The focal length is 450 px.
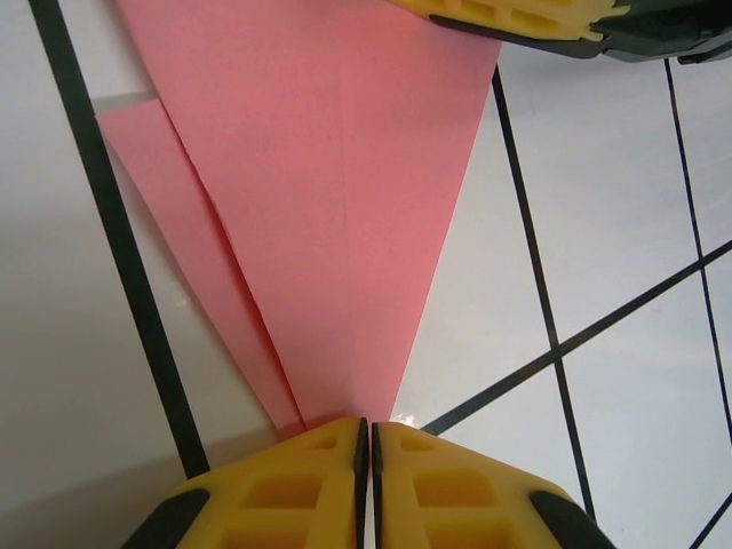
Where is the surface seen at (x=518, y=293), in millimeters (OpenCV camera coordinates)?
(43, 4, 124)

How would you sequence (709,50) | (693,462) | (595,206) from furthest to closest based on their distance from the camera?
(693,462), (595,206), (709,50)

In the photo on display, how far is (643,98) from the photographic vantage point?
0.162 meters

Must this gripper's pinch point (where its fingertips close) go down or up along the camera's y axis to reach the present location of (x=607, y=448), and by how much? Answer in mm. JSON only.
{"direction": "down", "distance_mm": 21}

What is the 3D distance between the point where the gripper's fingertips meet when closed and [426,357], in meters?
0.024

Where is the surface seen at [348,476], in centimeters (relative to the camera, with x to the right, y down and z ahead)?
(-0.2, 3.0, 6.8)

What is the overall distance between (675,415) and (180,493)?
0.178 meters

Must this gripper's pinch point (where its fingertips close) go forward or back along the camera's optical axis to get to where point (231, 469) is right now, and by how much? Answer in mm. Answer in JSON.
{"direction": "back", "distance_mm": 24}

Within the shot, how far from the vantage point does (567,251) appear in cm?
13.6

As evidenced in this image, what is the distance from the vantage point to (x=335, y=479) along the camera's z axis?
0.067 meters

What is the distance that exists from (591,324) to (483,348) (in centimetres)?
4.8

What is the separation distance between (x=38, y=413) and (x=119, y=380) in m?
0.012

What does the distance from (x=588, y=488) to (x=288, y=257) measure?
0.393 feet

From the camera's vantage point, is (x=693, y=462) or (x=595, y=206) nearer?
(x=595, y=206)

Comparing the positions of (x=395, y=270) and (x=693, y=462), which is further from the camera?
(x=693, y=462)

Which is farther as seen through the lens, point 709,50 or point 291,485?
point 709,50

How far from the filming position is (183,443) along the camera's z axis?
7.8 centimetres

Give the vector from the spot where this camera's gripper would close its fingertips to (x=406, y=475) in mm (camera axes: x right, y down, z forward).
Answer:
(5, -4, -26)

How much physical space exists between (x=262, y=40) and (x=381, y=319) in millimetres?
62

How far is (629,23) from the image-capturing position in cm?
8.0

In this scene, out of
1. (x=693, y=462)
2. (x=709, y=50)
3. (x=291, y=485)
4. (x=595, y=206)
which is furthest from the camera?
(x=693, y=462)

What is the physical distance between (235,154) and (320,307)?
3.3cm

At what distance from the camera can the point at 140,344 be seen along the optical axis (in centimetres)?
7.5

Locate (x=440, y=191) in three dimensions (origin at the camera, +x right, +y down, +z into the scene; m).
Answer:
(0.019, -0.021, 0.110)

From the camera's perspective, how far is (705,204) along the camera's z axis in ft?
0.610

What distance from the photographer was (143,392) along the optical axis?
0.075 m

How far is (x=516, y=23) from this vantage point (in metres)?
0.093
